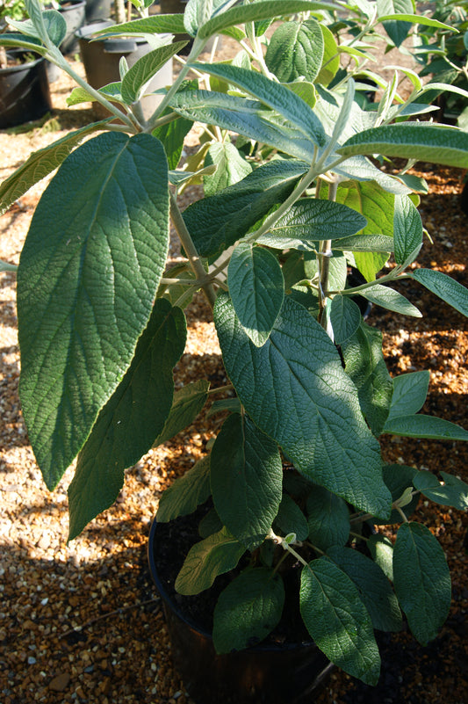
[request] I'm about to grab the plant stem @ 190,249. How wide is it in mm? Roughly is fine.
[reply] 7 mm
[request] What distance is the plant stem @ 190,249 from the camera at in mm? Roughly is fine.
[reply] 582 mm
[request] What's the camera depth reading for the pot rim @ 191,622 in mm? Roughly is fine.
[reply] 766 mm
